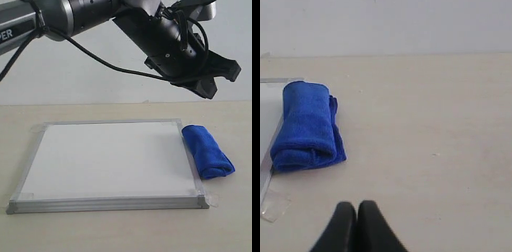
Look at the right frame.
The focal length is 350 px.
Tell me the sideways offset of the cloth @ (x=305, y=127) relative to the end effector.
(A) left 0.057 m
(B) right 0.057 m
A
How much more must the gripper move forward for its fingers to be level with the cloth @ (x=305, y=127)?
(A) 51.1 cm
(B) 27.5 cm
B
